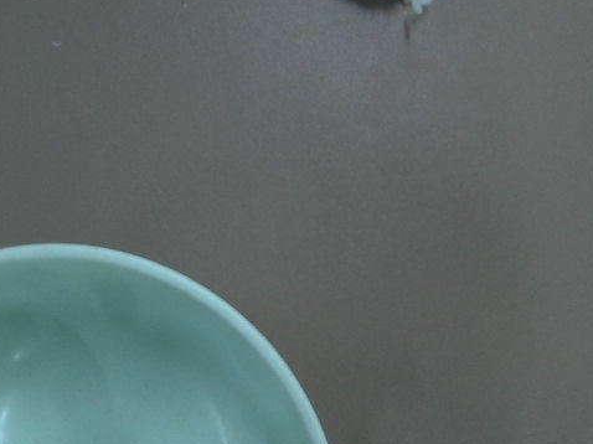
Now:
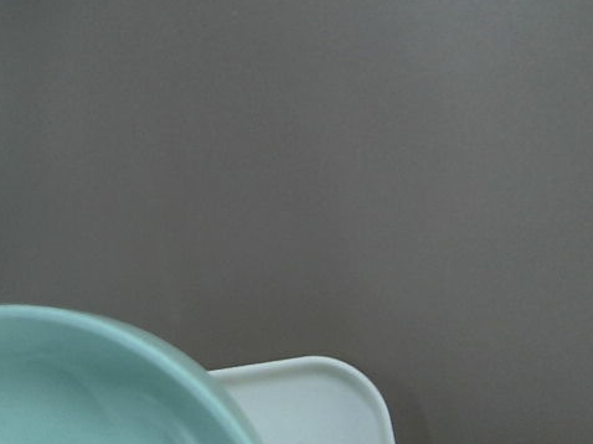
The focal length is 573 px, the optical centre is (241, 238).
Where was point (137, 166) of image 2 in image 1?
out of view
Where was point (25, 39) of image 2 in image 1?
out of view
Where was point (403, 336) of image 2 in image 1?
out of view
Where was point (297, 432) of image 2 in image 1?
out of view
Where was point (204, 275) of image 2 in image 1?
out of view
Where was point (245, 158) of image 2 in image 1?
out of view
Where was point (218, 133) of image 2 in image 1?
out of view
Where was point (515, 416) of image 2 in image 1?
out of view
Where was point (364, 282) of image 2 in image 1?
out of view
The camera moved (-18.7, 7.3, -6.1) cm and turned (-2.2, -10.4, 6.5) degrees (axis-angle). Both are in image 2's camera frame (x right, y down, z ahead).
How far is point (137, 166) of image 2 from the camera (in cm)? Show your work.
Match in image 1: out of view, so can't triangulate
Depth by eye ~ 31.6 cm
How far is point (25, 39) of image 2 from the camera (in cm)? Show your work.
Match in image 1: out of view, so can't triangulate
Depth by eye ~ 33.3 cm
